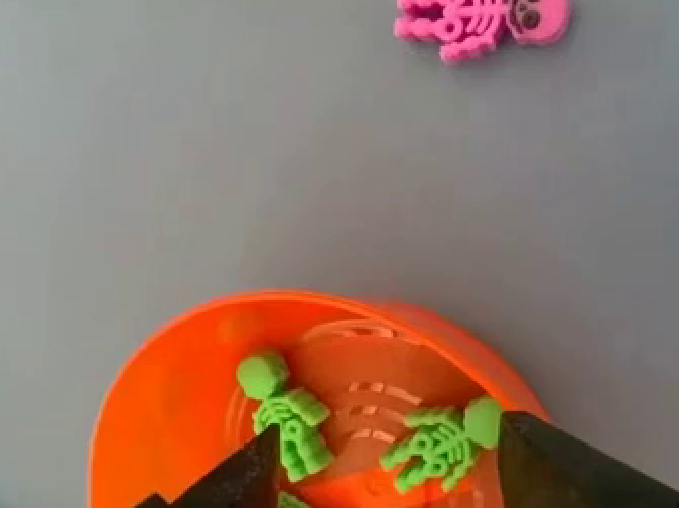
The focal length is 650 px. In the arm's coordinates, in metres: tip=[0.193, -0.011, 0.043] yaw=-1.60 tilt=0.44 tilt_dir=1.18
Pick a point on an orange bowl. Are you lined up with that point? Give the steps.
Orange bowl: at (148, 426)
Where the gripper would land: (447, 371)
Error right in the picture ≈ -0.069 m
Error up in the picture ≈ -0.015 m
Picture right, in the arm's axes = (cos(yaw), sin(yaw)) = (cos(-1.60), sin(-1.60)) = (-0.029, -1.000)
Picture up, in the arm's axes = (-sin(yaw), cos(yaw)) = (1.000, -0.029)
Move = error right * picture right + error up * picture up = -0.069 * (-0.029, -1.000) + (-0.015) * (1.000, -0.029) = (-0.013, 0.069) m
Target = tip + move = (0.193, -0.011) + (-0.013, 0.069) = (0.180, 0.058) m
Length of the move = sqrt((-0.013)^2 + 0.069^2) = 0.070 m
Lined up (within 0.02 m)? 0.070 >= 0.02, so no
